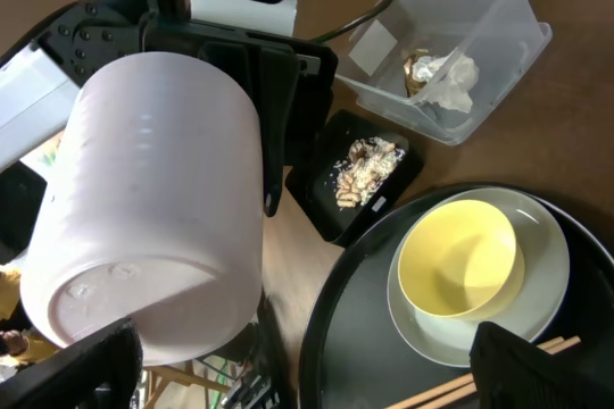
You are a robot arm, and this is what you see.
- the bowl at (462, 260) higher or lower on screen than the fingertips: higher
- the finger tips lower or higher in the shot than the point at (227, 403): higher
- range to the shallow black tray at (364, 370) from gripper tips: 14.7 inches
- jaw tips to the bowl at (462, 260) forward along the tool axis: 10.2 inches
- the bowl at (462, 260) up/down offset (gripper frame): down by 5.8 inches
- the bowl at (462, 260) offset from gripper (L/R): right by 6.6 inches
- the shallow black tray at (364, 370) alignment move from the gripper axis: right by 2.7 inches and down by 11.1 inches
